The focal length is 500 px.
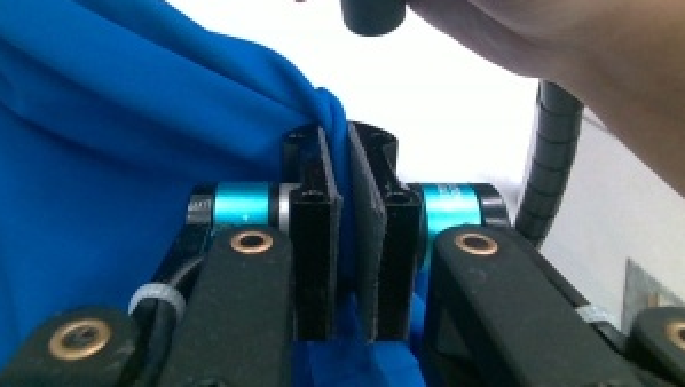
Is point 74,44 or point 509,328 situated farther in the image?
point 74,44

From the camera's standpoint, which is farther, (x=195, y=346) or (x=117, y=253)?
(x=117, y=253)

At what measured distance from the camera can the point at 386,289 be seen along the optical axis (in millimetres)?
91

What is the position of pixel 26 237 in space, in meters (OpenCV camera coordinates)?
(-0.091, 0.013, 0.135)

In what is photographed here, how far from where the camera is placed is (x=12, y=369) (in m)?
0.052

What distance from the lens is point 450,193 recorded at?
0.093 metres

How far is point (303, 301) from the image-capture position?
0.090 metres

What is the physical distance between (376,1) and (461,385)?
0.432ft

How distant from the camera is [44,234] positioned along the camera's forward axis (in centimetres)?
13.7

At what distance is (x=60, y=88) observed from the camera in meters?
0.137

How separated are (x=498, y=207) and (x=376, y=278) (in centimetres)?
2.5

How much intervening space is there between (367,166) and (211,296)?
44 mm

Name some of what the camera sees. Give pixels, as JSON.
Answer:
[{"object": "white sheet", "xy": [445, 83]}]

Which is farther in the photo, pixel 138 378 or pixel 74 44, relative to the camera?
pixel 74 44

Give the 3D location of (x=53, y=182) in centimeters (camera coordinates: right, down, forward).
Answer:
(-9.0, -0.3, 14.5)

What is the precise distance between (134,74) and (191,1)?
12.4 cm

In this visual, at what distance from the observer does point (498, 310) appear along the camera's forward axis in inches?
2.52

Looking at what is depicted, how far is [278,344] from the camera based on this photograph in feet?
0.183
